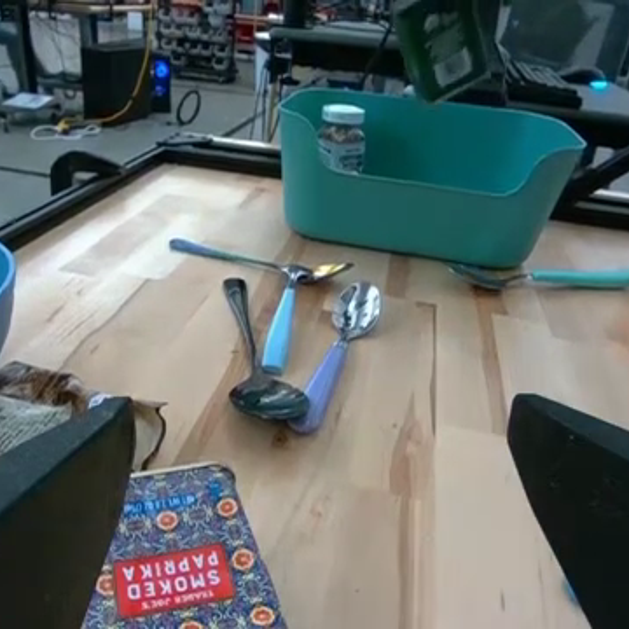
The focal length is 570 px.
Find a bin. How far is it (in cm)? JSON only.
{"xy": [434, 166], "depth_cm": 64.5}
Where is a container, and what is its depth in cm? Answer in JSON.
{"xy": [451, 42], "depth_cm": 46.5}
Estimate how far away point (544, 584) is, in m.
0.245
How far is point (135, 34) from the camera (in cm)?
504.0
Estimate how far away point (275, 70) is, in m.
1.243
